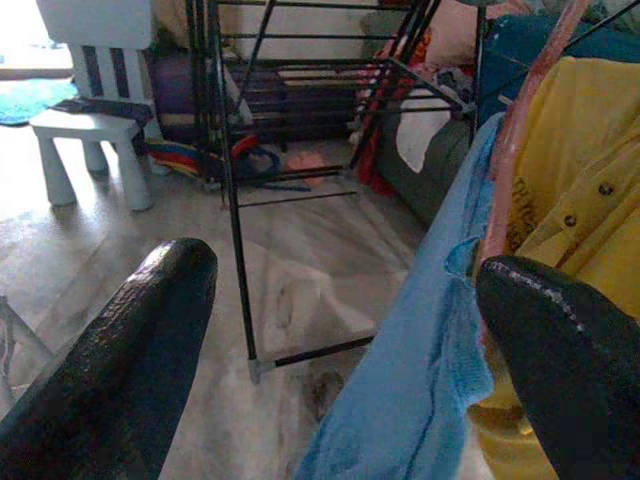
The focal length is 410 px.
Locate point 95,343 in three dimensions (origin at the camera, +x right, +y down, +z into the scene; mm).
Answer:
(-35, 16, 61)

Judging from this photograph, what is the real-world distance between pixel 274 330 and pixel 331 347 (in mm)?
148

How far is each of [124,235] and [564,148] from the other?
47.82 inches

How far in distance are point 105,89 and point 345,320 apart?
1049 millimetres

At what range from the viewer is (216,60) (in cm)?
69.5

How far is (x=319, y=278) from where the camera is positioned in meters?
1.124

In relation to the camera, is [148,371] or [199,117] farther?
[199,117]

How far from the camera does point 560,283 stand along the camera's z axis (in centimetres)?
7.8

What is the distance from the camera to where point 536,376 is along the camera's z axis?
0.078m

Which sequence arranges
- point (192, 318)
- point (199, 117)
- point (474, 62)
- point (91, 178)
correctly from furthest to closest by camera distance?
point (91, 178) > point (199, 117) > point (474, 62) > point (192, 318)

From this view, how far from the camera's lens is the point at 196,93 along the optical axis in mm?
1014

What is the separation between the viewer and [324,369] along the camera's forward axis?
35.87 inches

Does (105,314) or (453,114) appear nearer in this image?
(105,314)

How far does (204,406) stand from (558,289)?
2.858 ft

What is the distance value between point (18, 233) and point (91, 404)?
55.66 inches

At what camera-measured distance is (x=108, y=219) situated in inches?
49.64

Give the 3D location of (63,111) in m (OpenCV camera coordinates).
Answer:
(-0.775, -0.377, 1.207)

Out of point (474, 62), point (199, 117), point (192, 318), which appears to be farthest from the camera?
point (199, 117)

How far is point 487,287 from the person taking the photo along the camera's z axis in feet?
0.327

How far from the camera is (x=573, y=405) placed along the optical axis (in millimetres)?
68

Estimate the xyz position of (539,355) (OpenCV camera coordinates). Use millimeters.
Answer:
(41, 22, 77)

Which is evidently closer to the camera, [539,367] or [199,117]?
[539,367]

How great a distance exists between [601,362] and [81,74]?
1.540 meters
